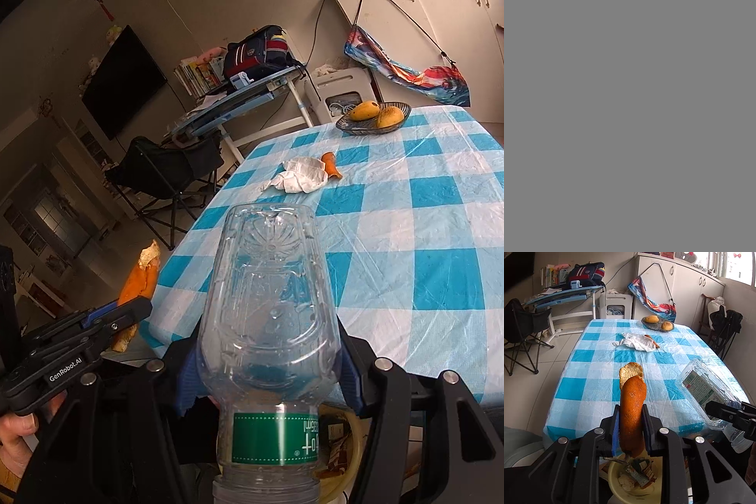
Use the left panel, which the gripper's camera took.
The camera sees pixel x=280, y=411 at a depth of 7.2 cm.
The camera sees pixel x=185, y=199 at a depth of 190.3 cm.
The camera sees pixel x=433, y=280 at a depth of 13.3 cm.
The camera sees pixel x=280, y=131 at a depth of 147.2 cm.
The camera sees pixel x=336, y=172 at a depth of 28.1 cm.
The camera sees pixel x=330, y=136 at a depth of 39.5 cm.
